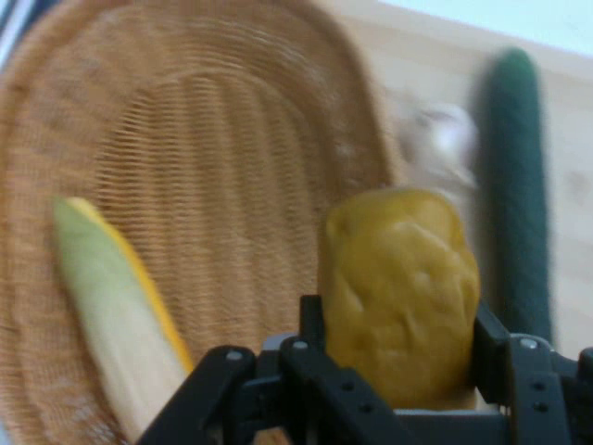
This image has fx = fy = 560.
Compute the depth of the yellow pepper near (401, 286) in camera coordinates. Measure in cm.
Roughly 15.1 cm.
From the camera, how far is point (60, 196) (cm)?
Close to 38.3 cm.
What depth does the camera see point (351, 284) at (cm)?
Its depth is about 15.4 cm.
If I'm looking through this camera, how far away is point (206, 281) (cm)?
Close to 39.1 cm.
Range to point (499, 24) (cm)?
It's 42.3 cm away.
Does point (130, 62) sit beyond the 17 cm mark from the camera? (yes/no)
Yes.
